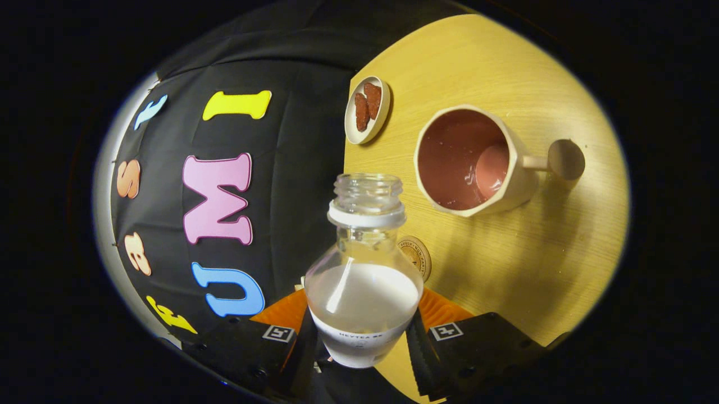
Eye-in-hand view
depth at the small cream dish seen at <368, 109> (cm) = 40.2
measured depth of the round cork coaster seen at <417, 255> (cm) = 29.2
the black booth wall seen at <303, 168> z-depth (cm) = 62.8
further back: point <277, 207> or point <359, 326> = point <277, 207>
